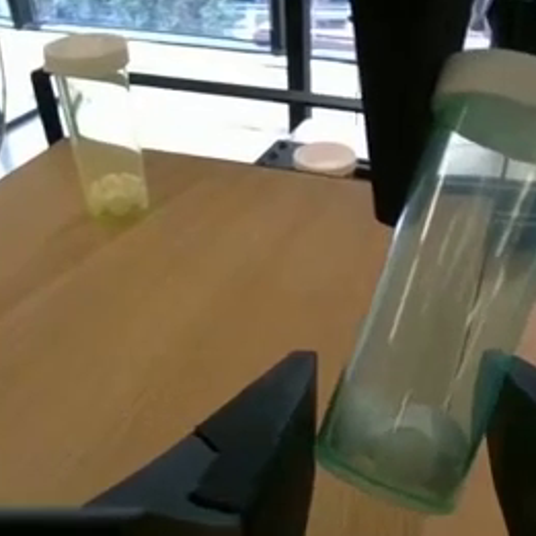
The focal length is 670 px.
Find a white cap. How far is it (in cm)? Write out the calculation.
Pixel: (85, 56)
Opposite edges: (46, 56), (128, 56)
Span in pixels = 128 - 46 = 82 px
True span: about 2.6 cm
Distance = focal length * true span / span in pixels = 670 * 2.6 / 82 = 21.2 cm
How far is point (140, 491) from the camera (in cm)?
6.1
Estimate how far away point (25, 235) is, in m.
0.236
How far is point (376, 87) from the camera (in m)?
0.103
